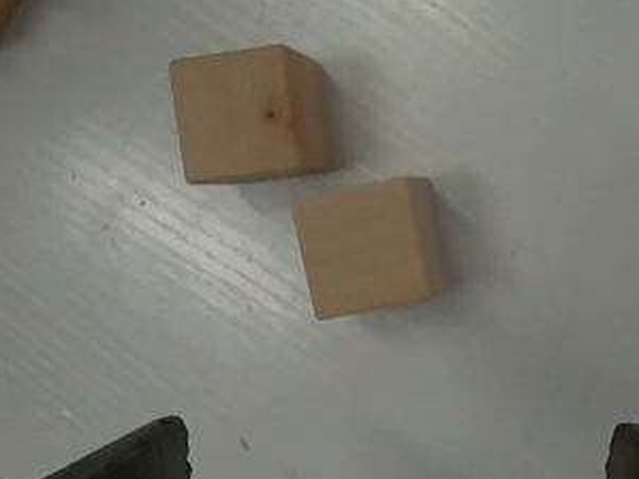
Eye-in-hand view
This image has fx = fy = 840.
If the turned block seen at (248, 105) is to end up where the small tan cube seen at (368, 238) is now, must it go right or left in the camera view? Right
Working up from the photo's lower edge, would the turned block seen at (248, 105) be met later than the small tan cube seen at (368, 238)? Yes
